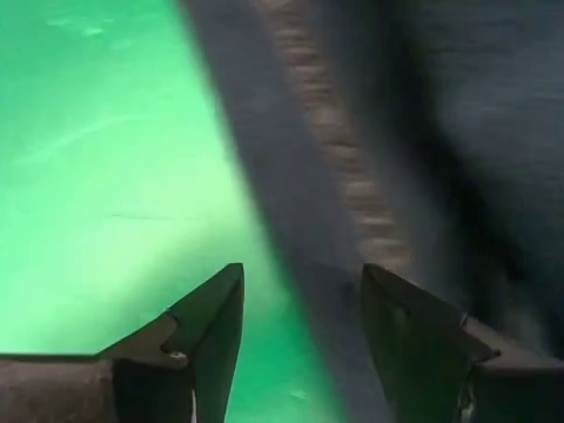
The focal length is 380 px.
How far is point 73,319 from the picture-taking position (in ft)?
0.345

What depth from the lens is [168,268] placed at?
115 mm

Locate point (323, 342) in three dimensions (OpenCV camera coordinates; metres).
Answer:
(0.013, 0.042, 0.121)

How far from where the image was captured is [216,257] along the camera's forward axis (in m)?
0.119

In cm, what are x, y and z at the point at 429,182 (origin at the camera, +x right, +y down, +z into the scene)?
(5.0, -1.0, 13.3)

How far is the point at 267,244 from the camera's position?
0.123 metres

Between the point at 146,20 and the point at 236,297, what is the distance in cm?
10.1

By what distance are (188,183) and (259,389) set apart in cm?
6.8

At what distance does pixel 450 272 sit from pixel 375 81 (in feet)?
0.232

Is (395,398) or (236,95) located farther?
(236,95)

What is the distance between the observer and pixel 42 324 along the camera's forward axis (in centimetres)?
10.3

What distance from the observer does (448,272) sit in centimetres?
12.9

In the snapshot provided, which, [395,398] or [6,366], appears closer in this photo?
[6,366]

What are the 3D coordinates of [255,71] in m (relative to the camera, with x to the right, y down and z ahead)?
(-0.010, -0.049, 0.134)

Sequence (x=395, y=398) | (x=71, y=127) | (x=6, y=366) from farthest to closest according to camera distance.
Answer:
(x=71, y=127)
(x=395, y=398)
(x=6, y=366)

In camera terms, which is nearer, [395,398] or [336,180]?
[395,398]

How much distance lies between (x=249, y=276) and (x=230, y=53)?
3.07 inches

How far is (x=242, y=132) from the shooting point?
12.9cm

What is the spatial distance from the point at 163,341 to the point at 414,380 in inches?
1.90

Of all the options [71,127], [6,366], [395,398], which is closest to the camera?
[6,366]

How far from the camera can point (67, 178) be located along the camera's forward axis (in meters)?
0.112

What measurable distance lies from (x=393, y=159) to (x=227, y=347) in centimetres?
8.6

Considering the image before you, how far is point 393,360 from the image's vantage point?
0.084 m
